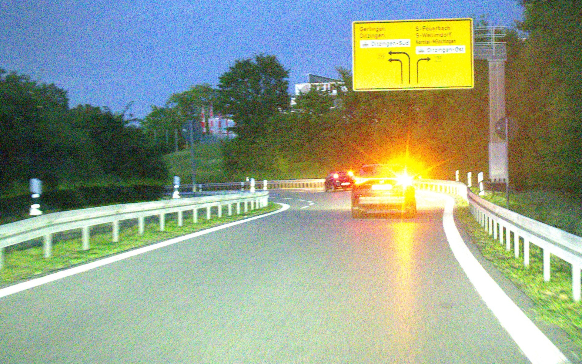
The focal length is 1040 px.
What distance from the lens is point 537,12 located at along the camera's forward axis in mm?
46312

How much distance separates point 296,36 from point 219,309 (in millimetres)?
42561

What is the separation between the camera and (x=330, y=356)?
8.09m

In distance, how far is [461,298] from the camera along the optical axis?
11577 mm

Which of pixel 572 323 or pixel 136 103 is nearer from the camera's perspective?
pixel 572 323

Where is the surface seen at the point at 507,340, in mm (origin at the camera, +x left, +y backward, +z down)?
(-1849, -8797, 1364)

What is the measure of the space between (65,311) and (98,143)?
22.5 meters

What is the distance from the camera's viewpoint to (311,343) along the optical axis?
867cm

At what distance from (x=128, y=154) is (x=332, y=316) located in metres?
28.8

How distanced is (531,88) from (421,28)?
20.3 ft

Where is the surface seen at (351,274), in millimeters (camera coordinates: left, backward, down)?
(-853, -14131, 1297)

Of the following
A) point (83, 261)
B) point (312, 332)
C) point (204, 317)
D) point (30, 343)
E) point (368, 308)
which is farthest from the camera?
point (83, 261)

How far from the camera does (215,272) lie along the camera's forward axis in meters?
14.3

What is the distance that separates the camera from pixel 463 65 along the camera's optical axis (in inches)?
2043

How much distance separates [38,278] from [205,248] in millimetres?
5575

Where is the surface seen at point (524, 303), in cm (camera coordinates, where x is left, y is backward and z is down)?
(-253, -1116, 133)

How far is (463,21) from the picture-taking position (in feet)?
170

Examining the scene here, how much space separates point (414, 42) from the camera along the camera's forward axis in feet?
171

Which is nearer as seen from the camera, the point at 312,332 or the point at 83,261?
the point at 312,332

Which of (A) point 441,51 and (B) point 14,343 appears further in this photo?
(A) point 441,51

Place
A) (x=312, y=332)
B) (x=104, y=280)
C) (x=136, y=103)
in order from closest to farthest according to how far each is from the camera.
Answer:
(x=312, y=332) < (x=104, y=280) < (x=136, y=103)

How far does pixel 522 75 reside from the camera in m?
54.1

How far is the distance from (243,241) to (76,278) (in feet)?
23.0
